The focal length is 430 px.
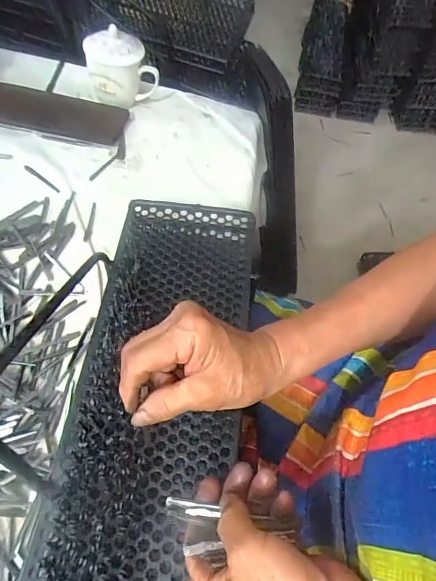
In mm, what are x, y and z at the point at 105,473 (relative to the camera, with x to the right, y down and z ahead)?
(-88, 143, 334)

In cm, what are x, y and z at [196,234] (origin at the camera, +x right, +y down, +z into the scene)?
(-2.4, -6.4, 48.9)

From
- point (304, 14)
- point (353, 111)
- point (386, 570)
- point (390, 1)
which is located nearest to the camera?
point (386, 570)

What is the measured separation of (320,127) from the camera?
1.67 meters

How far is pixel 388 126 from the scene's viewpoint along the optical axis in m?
1.76

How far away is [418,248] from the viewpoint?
0.35m

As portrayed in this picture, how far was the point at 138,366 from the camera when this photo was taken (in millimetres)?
277

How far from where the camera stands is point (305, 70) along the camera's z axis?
1.64 meters

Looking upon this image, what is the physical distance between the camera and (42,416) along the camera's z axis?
41.2cm

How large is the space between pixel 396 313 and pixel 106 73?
1.771 feet

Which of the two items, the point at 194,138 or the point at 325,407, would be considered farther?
the point at 194,138

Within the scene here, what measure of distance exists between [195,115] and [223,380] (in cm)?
55.4

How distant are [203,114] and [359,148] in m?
1.14

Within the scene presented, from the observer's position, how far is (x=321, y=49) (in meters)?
1.61

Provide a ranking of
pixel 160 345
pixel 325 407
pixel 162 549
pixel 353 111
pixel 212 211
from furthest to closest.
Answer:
pixel 353 111 → pixel 212 211 → pixel 325 407 → pixel 162 549 → pixel 160 345

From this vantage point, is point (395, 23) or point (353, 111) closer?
point (395, 23)

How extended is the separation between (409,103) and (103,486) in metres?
1.83

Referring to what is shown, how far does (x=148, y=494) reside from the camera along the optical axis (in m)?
0.33

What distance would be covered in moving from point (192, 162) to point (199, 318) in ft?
1.39

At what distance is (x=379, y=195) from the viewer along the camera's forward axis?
1.50m

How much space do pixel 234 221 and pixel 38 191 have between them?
277 mm

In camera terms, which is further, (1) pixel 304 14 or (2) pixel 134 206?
(1) pixel 304 14

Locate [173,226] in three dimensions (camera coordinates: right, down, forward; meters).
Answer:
(-0.051, -0.073, 0.490)
